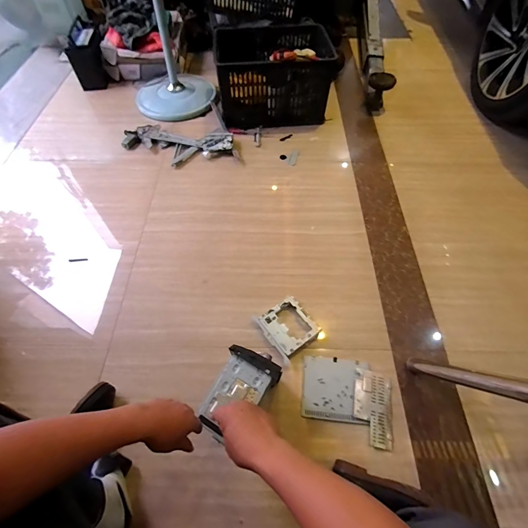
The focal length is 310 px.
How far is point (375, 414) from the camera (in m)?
0.78
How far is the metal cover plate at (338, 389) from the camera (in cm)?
81.1
